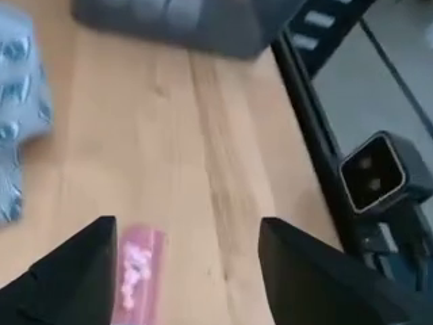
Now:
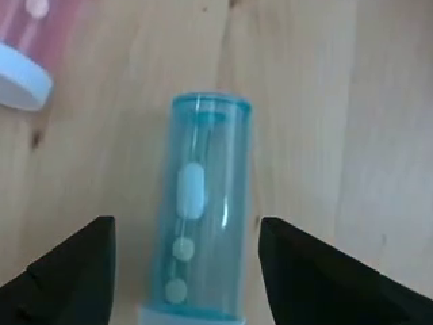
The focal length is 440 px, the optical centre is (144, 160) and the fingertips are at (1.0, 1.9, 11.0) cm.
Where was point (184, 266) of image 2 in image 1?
out of view
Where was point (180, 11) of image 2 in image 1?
[200, 289]
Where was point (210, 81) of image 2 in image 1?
out of view
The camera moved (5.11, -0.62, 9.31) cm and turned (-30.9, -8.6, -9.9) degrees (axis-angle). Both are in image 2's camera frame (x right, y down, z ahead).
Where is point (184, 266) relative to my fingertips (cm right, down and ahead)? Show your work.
In image 1: out of view, so can't triangulate
Estimated depth ≈ 11.2 cm
Right of the camera = (x − centre x) × depth / focal length = (184 − 144) × 11.2 / 440 = 1.0 cm
Down from the camera = (y − centre y) × depth / focal length = (266 − 160) × 11.2 / 440 = 2.7 cm
From the fingertips = (right, down, depth) − fingertips = (1.0, 2.7, 11.2) − (1.0, 1.9, 11.0) = (0.0, 0.8, 0.2) cm
Between the fingers? yes
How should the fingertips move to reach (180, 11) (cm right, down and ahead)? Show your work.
In image 1: (200, 289)
Lens distortion: small
With the camera's turn undone = (200, 289) rotated by (30.9, 8.6, 9.9) degrees = (266, 61)
Disparity in x = 266 − 180 = 86 px
Pixels from centre = 266 − 144 = 122 px
Depth = (focal length × move right − pixels from centre × move ahead) / disparity = (440 × 5.11 − 122 × 9.31) / 86 = (2248.4 − 1135.82) / 86 = 1112.58 / 86 = 12.9 cm
Right of the camera = (x − centre x) × depth / focal length = (180 − 144) × 12.9 / 440 = 1.1 cm
Down from the camera = (y − centre y) × depth / focal length = (11 − 160) × 12.9 / 440 = -4.4 cm
From the fingertips = (right, down, depth) − fingertips = (1.1, -4.4, 12.9) − (1.0, 1.9, 11.0) = (0.1, -6.3, 1.9) cm
Between the fingers? no
